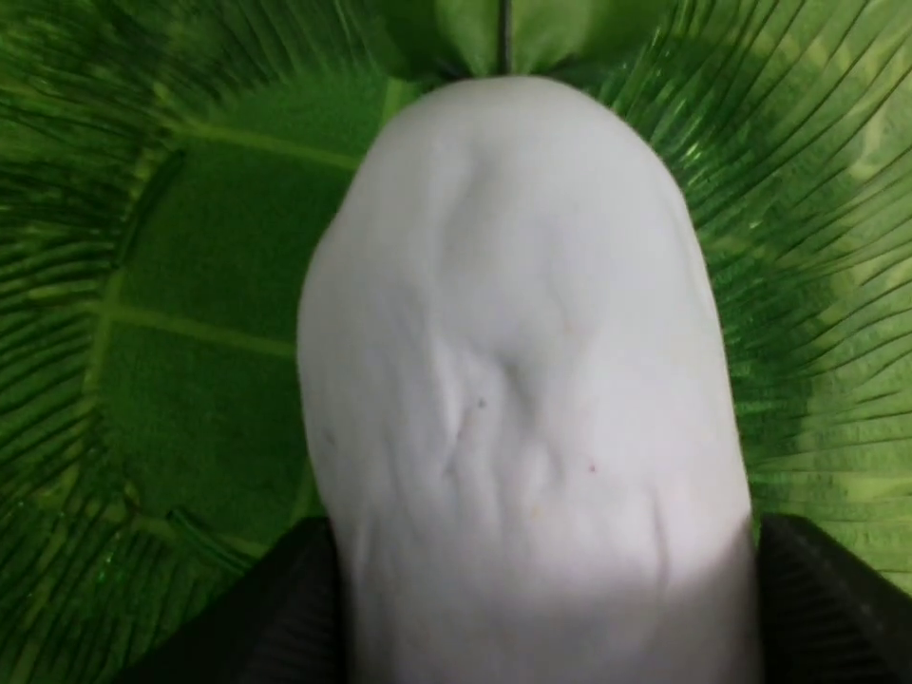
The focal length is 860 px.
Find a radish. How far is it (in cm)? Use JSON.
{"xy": [514, 364], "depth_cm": 9.6}
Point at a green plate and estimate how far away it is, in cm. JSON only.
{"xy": [134, 134], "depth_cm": 17.7}
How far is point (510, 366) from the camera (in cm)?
9.6
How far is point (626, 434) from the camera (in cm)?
9.6
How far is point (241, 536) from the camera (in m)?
0.17
